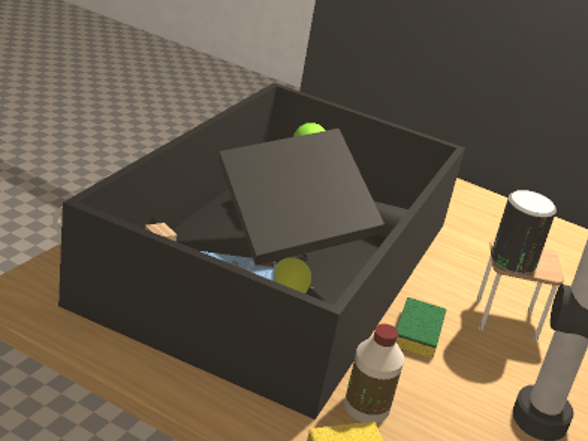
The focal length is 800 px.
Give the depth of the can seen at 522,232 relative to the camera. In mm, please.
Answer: 1162 millimetres
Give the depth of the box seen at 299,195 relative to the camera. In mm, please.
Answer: 1237 millimetres
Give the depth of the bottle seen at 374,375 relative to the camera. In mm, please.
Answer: 1027 millimetres
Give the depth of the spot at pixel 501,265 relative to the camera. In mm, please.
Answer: 1203 millimetres
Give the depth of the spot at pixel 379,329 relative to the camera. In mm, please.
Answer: 1029 millimetres
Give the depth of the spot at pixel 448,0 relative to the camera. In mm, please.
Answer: 1585 millimetres
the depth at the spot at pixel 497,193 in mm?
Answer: 1694 millimetres
